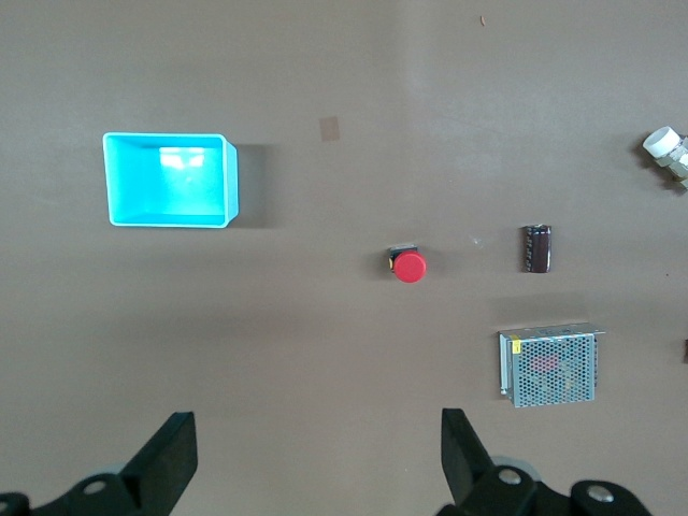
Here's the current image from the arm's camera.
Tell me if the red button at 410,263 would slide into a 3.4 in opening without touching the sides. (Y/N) Y.
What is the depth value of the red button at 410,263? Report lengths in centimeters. 49.9
